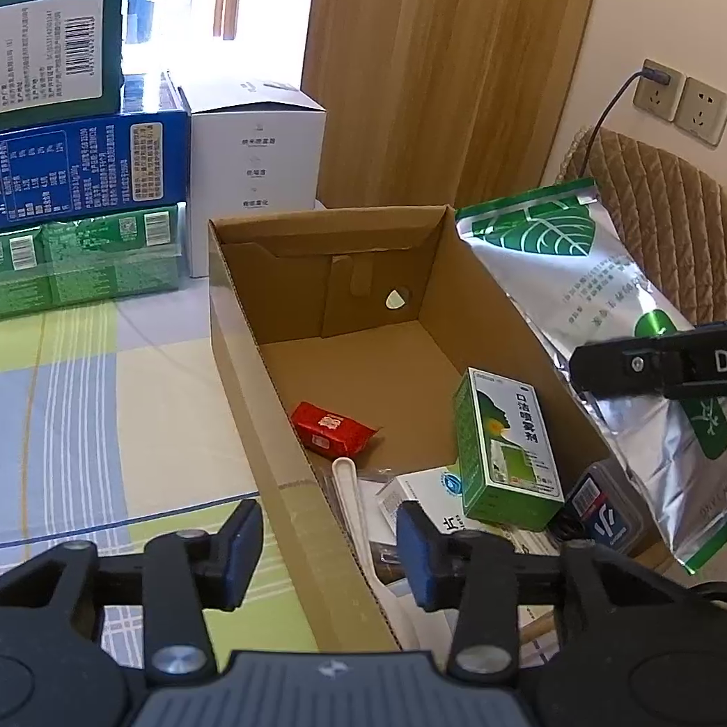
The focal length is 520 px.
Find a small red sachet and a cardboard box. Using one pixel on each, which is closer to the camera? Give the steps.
Small red sachet: at (325, 432), depth ≈ 36.6 cm
Cardboard box: at (255, 134), depth ≈ 43.9 cm
Compare the depths: 36.6 < 43.9
Closer to the camera: small red sachet
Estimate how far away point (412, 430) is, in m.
0.41
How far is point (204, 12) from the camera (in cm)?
86.2
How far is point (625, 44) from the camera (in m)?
0.61
